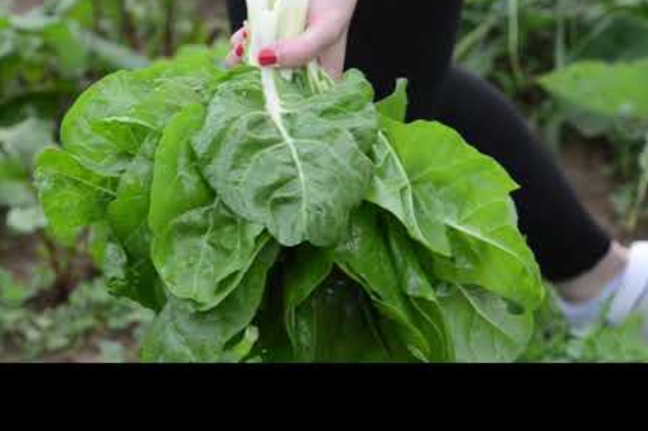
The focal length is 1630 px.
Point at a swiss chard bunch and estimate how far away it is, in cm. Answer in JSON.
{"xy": [289, 210], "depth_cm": 124.8}
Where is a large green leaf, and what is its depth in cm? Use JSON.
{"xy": [196, 223], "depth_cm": 129.1}
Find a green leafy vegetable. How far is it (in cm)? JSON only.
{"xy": [289, 153], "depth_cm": 128.4}
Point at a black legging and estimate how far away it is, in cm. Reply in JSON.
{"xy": [453, 94], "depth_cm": 187.0}
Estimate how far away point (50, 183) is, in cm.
136.3
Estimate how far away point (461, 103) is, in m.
1.876
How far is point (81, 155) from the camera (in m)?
1.358
